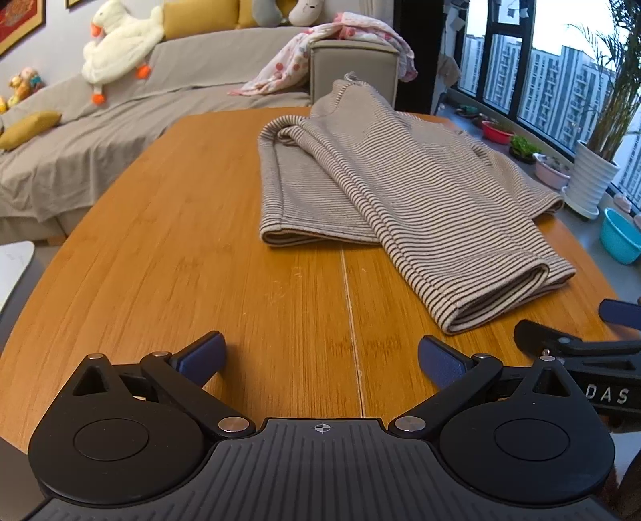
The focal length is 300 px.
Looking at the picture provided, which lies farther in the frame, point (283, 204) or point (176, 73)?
point (176, 73)

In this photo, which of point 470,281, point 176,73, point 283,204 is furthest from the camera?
point 176,73

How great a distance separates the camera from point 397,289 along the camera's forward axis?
188 millimetres

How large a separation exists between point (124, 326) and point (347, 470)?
169 millimetres

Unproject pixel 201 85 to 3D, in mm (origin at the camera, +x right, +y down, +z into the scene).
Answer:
(-549, -822, 1113)

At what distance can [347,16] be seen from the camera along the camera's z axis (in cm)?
81.9

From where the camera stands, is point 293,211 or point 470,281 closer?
point 470,281

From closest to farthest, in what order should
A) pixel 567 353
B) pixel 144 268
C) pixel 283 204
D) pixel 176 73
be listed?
pixel 567 353 < pixel 144 268 < pixel 283 204 < pixel 176 73

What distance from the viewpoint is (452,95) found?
304.7 cm

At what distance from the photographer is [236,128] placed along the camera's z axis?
417mm

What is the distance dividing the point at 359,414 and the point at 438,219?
0.506ft

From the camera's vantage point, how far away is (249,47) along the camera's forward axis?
3.445 feet

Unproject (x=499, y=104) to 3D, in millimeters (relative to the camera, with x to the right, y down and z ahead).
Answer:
(1866, -1690, 2424)

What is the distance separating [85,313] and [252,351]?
129 millimetres

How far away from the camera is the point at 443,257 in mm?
192

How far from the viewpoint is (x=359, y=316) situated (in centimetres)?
17.2

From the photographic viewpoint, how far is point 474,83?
2743 millimetres

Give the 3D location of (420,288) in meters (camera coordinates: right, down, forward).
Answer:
(0.059, 0.014, 0.175)

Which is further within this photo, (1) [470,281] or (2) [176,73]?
(2) [176,73]

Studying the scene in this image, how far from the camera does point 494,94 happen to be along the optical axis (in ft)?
8.03

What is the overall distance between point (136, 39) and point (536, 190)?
5.477 feet

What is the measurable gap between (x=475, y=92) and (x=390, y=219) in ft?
12.08

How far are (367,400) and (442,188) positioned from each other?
186 millimetres
